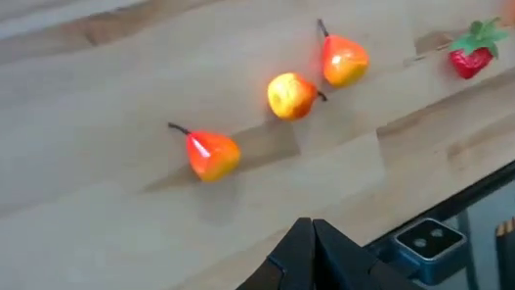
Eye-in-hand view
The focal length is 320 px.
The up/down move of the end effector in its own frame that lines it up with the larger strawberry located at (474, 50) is 6.6 cm up.
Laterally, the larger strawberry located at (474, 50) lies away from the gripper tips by 14.6 cm to the right.
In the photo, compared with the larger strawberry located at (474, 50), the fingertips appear lower.
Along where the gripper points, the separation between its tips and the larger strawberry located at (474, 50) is 17.5 cm.
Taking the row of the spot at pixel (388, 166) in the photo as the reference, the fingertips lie below it.
